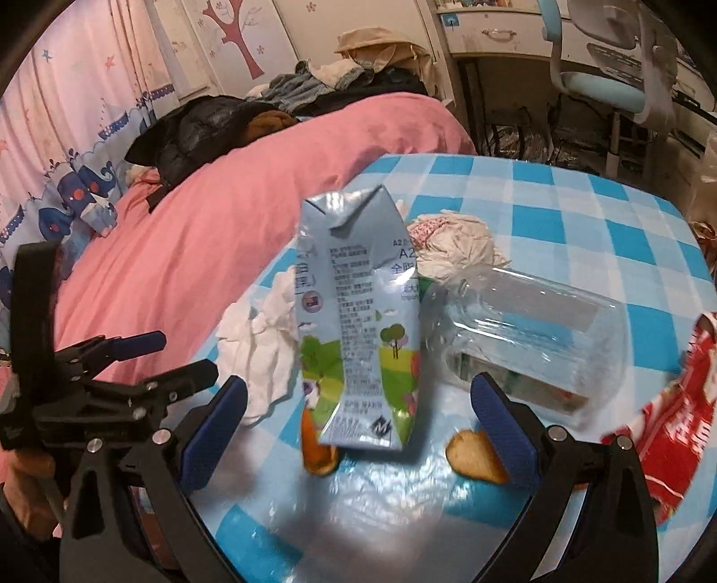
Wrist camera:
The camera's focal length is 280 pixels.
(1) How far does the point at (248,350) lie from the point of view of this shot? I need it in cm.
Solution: 19.7 cm
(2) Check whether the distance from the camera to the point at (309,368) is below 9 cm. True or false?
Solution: False
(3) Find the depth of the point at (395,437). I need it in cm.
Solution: 11.7 cm
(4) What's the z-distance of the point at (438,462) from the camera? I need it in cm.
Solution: 12.9 cm
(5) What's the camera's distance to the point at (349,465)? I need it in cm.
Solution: 14.1 cm
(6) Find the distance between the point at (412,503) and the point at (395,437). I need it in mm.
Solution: 47 mm
